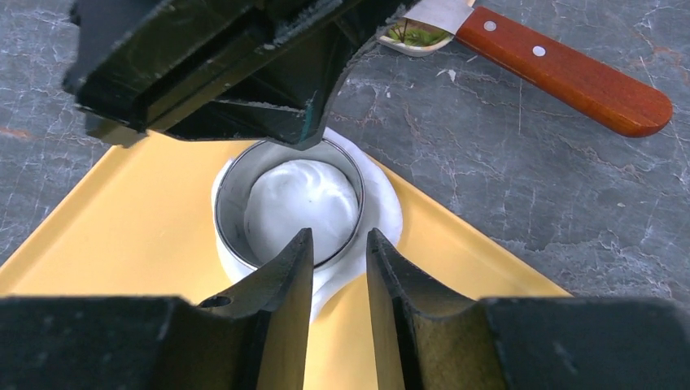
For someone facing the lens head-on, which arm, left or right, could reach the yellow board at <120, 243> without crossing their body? right
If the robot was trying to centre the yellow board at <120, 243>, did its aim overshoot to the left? no
